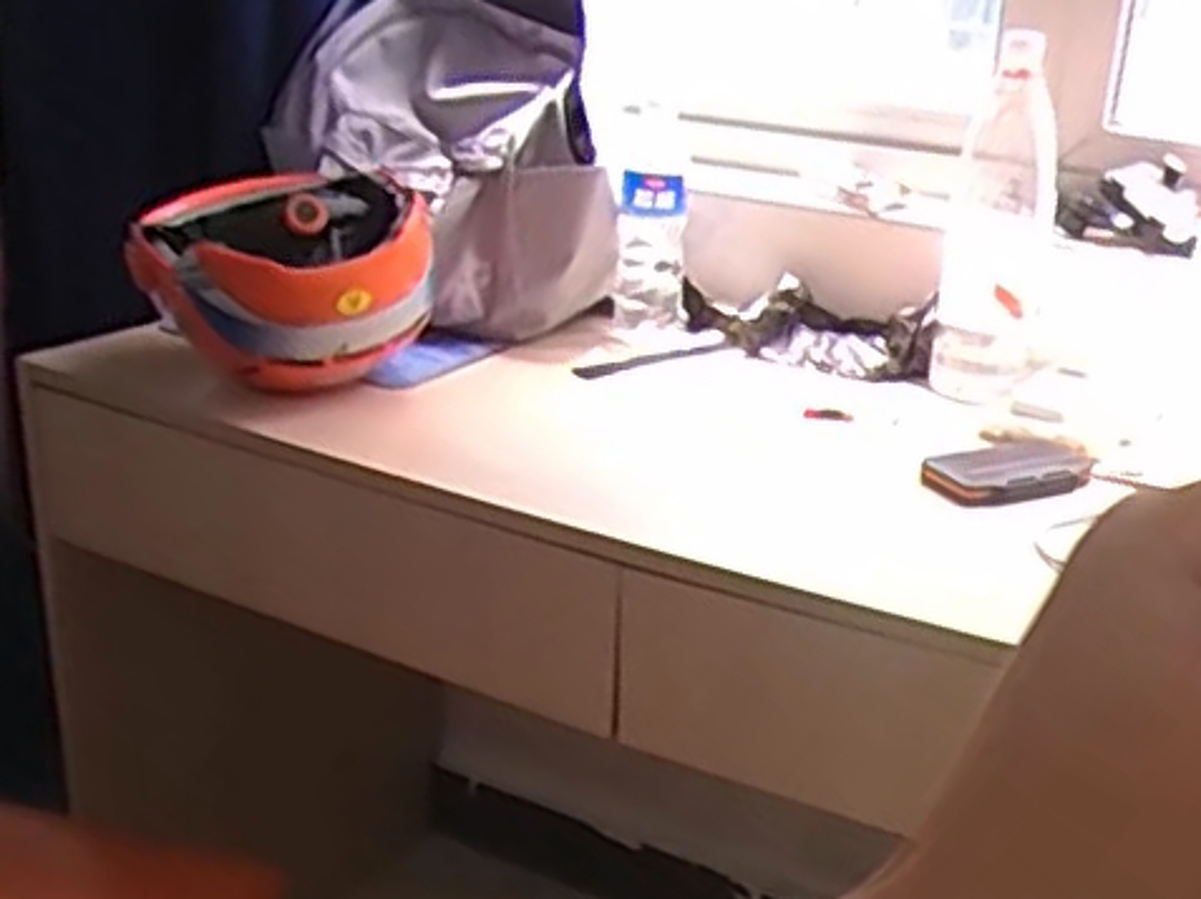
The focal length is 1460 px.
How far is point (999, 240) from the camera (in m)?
1.259
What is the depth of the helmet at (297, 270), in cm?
126.4
